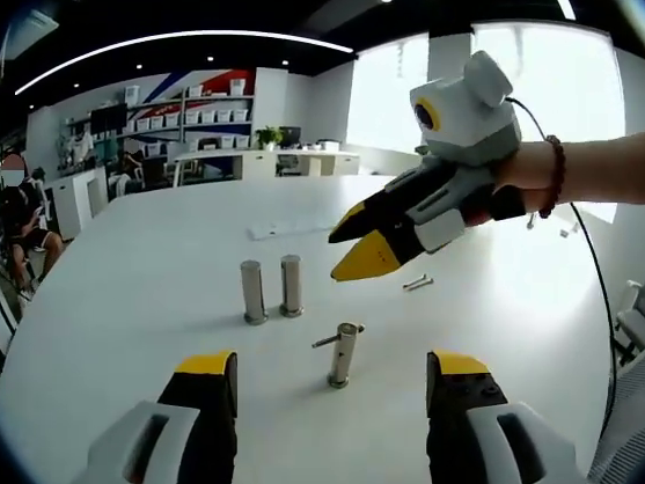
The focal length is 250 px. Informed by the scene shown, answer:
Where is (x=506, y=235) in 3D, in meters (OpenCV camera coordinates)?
(0.545, -0.022, 0.579)

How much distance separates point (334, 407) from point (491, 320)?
0.761 feet

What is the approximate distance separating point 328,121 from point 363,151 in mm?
1308

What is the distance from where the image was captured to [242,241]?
1.365ft

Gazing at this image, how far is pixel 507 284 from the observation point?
0.333 meters

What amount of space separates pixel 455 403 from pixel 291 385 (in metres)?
0.147

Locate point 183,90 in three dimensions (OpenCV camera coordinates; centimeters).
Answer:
(-274.6, -299.2, 359.1)

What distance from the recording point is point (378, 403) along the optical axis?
16.0cm

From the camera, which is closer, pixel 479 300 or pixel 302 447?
pixel 302 447

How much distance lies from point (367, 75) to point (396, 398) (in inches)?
174.07

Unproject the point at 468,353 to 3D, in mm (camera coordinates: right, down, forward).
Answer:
(152, 116, 204)

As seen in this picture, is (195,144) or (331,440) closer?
(331,440)

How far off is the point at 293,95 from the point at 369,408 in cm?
579.2

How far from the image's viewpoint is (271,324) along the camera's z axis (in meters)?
0.239

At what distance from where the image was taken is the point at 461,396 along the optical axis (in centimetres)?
6.4

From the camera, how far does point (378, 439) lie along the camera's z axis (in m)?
0.130

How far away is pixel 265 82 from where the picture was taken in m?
4.344

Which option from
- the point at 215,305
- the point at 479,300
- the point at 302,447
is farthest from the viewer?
the point at 479,300

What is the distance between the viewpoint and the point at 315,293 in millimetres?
296

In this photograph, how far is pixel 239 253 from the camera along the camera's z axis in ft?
1.238

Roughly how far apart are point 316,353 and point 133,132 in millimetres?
5363

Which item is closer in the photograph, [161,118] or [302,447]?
[302,447]

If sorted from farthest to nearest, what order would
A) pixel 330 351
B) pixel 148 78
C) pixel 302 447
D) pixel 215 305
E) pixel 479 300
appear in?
pixel 148 78, pixel 479 300, pixel 215 305, pixel 330 351, pixel 302 447
